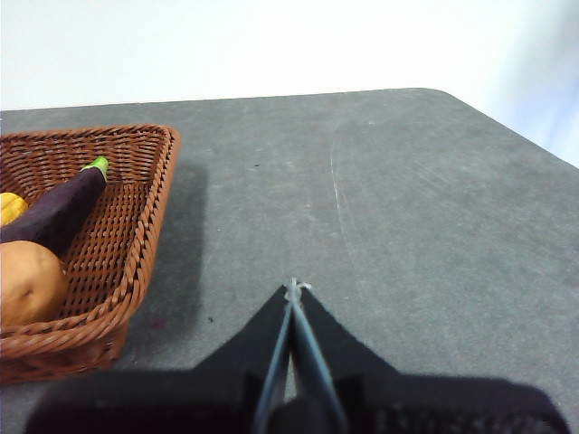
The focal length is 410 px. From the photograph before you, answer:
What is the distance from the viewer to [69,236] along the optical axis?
32.8 cm

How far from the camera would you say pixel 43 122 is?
2.084 ft

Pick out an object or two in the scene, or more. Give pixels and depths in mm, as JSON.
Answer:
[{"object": "potato", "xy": [26, 282], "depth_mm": 233}, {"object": "dark purple eggplant", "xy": [58, 210], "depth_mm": 321}, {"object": "basket", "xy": [136, 234], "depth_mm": 269}]

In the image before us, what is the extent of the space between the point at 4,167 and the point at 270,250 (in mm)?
277

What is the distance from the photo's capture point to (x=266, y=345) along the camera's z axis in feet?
0.288

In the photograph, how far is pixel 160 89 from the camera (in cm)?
70.4

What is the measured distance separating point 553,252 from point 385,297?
0.544 feet

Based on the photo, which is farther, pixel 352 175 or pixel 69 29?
pixel 69 29

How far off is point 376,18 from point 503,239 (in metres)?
0.481

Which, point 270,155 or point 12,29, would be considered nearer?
point 270,155

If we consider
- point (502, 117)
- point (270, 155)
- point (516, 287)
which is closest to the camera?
point (516, 287)

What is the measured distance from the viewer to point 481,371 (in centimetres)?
25.6

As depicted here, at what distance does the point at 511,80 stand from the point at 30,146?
811mm

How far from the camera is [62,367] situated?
23.0cm

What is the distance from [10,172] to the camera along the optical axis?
1.322 feet

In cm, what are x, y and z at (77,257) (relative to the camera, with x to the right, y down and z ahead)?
(-17.9, 3.4, 33.4)

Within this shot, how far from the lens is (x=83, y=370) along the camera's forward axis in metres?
0.241

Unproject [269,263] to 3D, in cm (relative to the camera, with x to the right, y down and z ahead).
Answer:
(-2.3, 4.1, 34.4)
